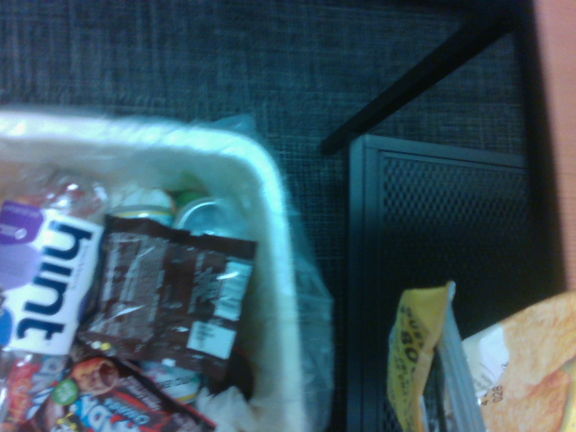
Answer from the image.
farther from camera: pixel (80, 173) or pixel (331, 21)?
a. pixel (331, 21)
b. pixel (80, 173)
a.
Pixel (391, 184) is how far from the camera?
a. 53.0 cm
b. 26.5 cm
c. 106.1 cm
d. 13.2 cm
a.
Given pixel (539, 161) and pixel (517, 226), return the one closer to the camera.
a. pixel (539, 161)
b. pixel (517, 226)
a.
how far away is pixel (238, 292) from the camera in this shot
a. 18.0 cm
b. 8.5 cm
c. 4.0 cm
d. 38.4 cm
d.
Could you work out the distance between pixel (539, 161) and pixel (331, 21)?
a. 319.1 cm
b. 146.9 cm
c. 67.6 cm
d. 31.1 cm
d.
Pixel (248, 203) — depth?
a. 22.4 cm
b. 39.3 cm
b.
